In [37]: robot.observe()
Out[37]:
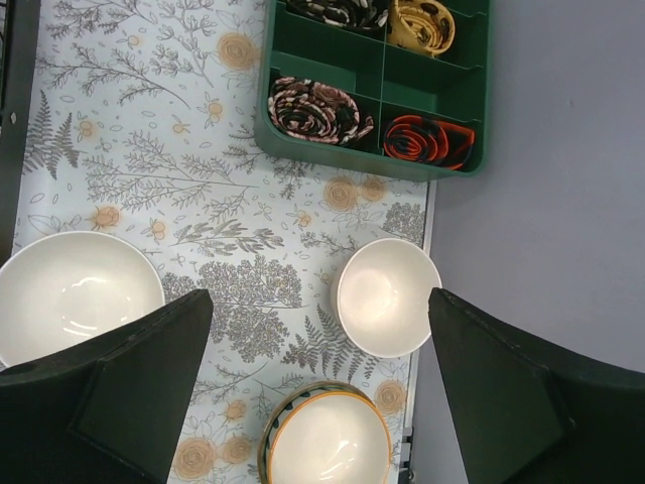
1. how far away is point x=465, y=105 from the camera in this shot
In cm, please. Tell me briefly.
Depth: 43.6 cm.
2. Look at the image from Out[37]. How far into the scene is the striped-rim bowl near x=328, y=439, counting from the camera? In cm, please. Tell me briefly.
Depth: 37.3 cm.
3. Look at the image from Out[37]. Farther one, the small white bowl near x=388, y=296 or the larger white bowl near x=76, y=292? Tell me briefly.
My answer is the small white bowl.
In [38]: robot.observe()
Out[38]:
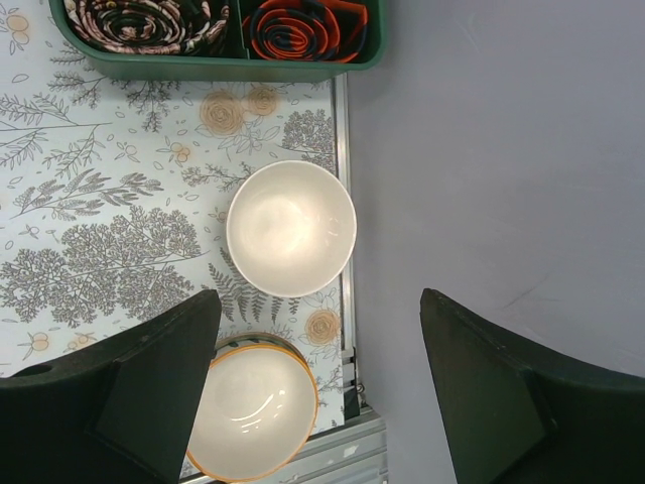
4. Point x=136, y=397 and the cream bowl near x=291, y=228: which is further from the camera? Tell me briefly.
I think the cream bowl near x=291, y=228.
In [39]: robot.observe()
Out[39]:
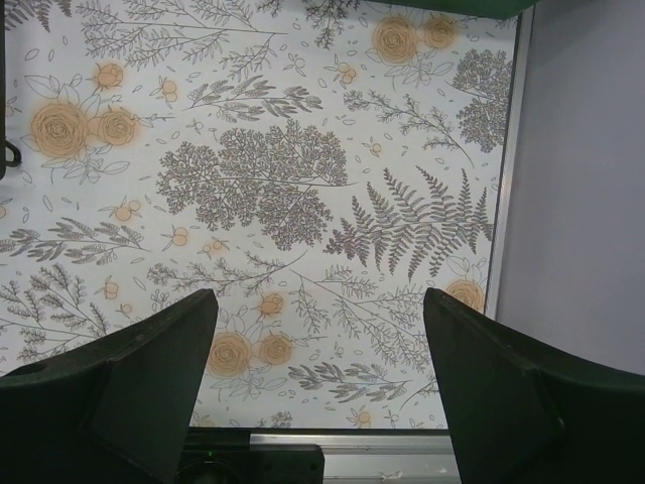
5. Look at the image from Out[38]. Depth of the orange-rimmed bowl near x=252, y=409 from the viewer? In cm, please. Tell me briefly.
It's about 35.3 cm away.
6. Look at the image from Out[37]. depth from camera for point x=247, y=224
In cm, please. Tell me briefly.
Close to 40.2 cm.
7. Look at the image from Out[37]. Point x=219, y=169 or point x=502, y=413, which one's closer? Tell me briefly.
Point x=502, y=413, it seems.
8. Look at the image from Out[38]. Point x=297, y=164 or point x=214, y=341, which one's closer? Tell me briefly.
Point x=214, y=341 is closer to the camera.
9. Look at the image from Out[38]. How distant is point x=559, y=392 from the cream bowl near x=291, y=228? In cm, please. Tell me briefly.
About 34.4 cm.
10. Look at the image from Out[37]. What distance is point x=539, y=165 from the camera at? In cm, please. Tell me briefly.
I'd say 38.1 cm.
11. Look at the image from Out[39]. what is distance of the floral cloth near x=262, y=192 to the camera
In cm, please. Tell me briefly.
Maybe 32.8 cm.
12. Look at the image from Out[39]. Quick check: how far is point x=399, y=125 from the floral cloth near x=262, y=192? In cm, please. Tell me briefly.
Roughly 13.1 cm in a straight line.
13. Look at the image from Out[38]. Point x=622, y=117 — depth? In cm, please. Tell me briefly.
That's 20.4 cm.
